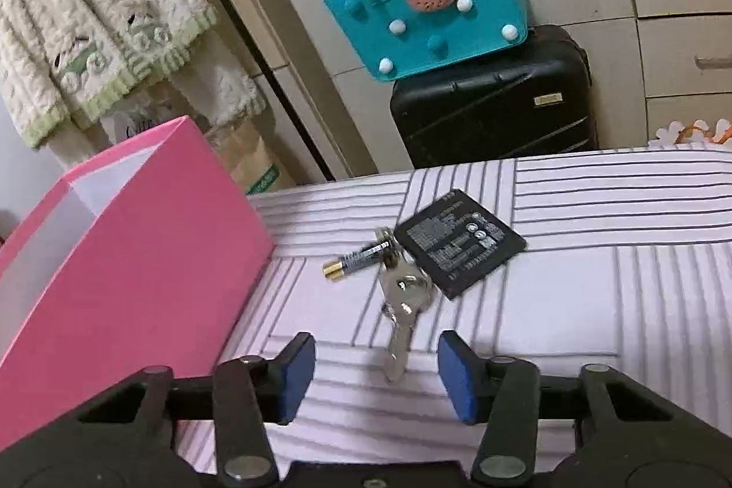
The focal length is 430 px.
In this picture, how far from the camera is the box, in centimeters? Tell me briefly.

It's roughly 18.1 cm from the lens.

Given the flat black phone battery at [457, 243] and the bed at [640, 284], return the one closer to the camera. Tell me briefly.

The bed is closer.

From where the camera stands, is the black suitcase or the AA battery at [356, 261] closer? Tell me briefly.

That's the AA battery.

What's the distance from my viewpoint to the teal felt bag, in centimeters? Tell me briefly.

The teal felt bag sits about 60.6 cm away.

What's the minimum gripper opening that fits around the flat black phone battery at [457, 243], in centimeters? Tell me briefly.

Approximately 5.0 cm.

